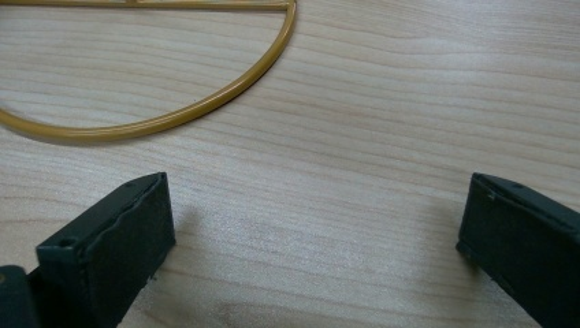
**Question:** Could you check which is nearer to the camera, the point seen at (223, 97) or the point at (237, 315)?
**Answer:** point at (237, 315)

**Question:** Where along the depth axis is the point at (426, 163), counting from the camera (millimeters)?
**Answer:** 121

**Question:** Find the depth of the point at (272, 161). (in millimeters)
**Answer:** 122

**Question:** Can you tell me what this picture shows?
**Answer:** Two dark gripper fingers reach in from the lower corners over a pale wood-grain surface, with part of a curved golden frame at the upper left.

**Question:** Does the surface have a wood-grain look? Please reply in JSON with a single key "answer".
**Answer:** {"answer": "yes"}

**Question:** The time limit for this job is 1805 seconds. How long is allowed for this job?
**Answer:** The job is allowed 1805 seconds.

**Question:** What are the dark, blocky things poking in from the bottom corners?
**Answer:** They look like the two fingers of the gripper that the camera is mounted on.

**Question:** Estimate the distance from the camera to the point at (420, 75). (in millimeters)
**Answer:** 144

